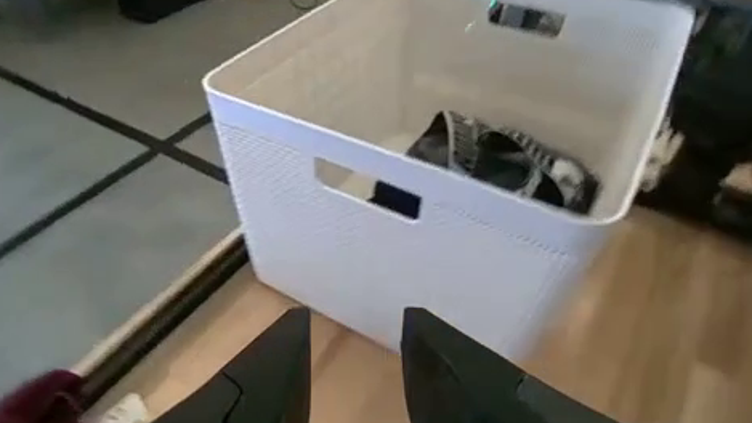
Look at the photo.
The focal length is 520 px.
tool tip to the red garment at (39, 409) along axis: 190 millimeters
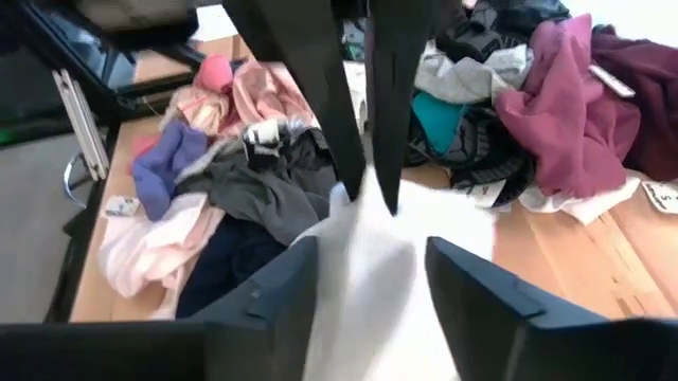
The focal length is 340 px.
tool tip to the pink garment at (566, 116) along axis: 237 millimeters
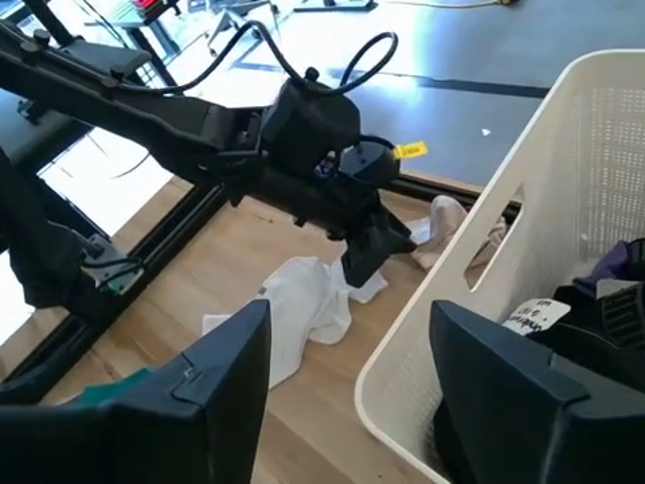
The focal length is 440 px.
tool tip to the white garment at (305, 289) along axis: 347 millimeters
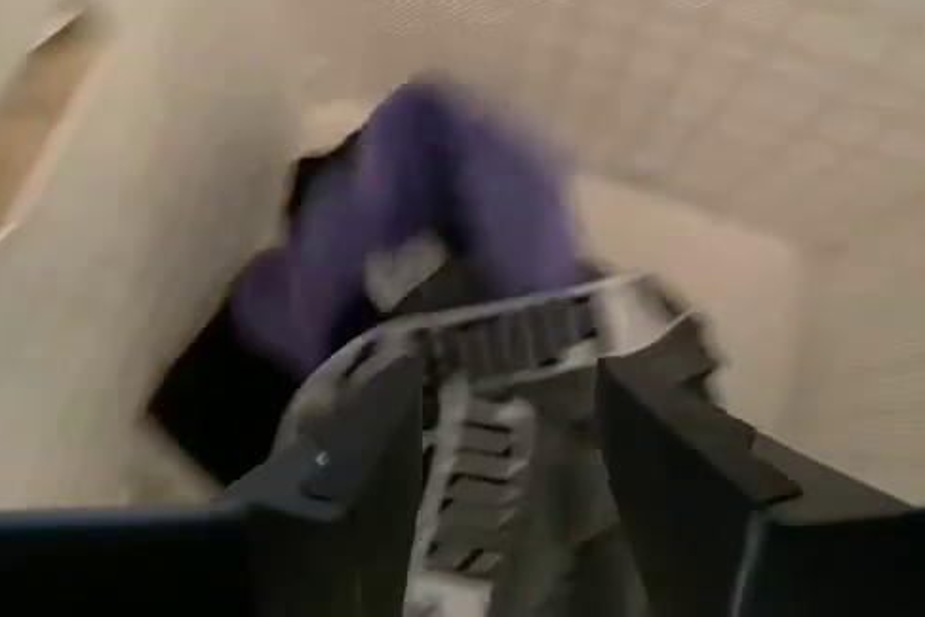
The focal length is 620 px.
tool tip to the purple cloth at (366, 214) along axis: 136 millimeters
